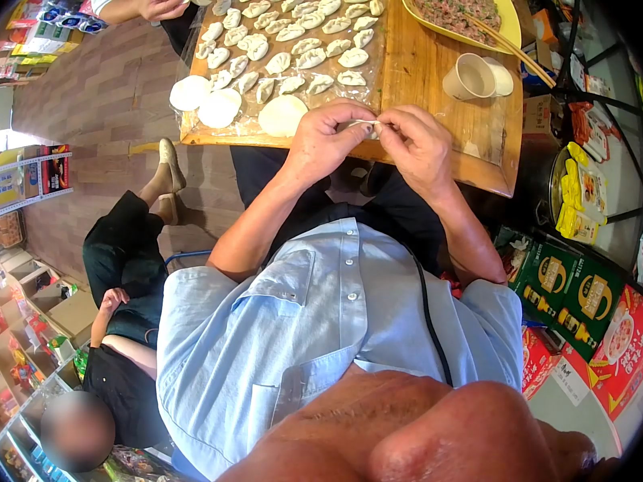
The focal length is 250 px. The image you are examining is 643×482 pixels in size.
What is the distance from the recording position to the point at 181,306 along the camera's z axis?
0.880ft

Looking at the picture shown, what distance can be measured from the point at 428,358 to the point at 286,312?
15.4 centimetres

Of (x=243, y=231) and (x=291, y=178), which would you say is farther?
(x=243, y=231)

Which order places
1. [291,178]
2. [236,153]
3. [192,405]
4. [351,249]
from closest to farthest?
[192,405], [291,178], [351,249], [236,153]

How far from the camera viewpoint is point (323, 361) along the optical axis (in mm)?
177

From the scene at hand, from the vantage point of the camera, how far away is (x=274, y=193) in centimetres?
29.6

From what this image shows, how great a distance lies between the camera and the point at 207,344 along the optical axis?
0.217m

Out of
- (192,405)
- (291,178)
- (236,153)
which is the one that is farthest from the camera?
(236,153)

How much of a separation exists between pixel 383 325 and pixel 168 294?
0.949 feet

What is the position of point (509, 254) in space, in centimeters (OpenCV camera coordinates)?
(76.9, 5.1, 79.1)

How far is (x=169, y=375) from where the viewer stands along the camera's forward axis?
0.184 metres

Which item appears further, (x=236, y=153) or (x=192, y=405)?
(x=236, y=153)

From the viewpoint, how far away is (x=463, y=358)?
0.650 ft

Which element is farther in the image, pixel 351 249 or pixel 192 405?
pixel 351 249

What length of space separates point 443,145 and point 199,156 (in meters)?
1.143

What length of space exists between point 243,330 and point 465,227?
31.5 centimetres

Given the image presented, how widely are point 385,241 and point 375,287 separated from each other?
0.160m

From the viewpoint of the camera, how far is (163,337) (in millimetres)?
230

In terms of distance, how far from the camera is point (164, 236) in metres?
1.182

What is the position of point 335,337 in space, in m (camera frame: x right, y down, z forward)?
(0.014, 0.089, 0.216)

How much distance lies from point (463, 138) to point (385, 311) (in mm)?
337

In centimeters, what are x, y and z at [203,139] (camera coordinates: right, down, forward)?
(-21.8, -19.2, 39.8)

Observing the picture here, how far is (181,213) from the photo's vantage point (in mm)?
1135
